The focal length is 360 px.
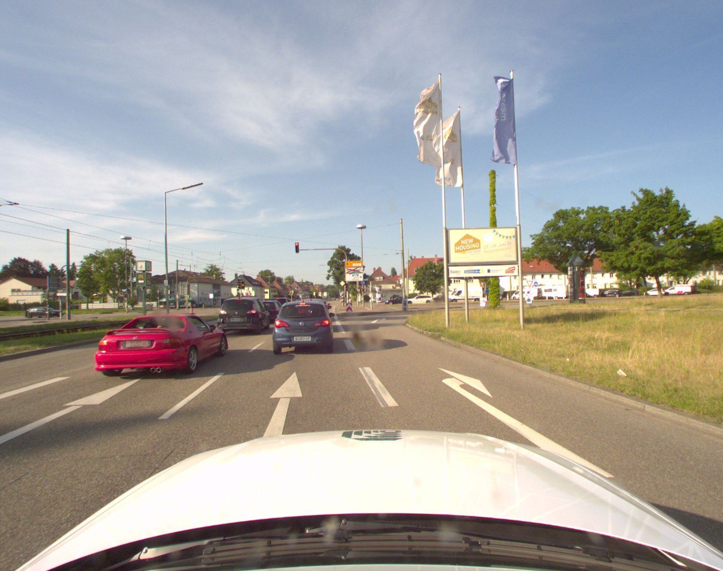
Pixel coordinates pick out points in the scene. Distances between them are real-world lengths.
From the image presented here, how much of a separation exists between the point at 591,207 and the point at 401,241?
3296 cm

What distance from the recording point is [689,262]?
4220cm

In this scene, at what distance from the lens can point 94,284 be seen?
76230 millimetres

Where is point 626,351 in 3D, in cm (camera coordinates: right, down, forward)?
(665, 165, 900)

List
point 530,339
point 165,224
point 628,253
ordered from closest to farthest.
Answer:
point 530,339
point 165,224
point 628,253

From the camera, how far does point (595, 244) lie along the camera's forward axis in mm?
54032

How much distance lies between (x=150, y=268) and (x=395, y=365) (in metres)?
35.5

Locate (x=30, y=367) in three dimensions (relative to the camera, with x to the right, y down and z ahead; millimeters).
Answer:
(-7743, 1908, 8604)

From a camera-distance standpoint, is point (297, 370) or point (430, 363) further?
point (430, 363)

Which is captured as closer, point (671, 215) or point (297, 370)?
point (297, 370)

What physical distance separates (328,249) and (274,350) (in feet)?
97.6

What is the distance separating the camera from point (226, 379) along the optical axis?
6.97m

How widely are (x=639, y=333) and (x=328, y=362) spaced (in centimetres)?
1152

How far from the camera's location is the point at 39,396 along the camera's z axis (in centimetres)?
596

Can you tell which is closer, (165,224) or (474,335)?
(474,335)

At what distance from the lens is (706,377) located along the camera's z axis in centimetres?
611

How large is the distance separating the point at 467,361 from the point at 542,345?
11.1 feet

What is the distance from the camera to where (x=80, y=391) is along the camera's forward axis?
6.21 metres

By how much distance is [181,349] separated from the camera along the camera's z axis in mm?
7199

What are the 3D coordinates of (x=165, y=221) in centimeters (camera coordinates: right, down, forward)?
(-1251, -402, 2350)

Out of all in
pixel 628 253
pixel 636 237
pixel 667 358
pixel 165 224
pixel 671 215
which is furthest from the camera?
pixel 636 237

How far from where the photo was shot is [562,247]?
53058 millimetres

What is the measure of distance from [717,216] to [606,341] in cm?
4472
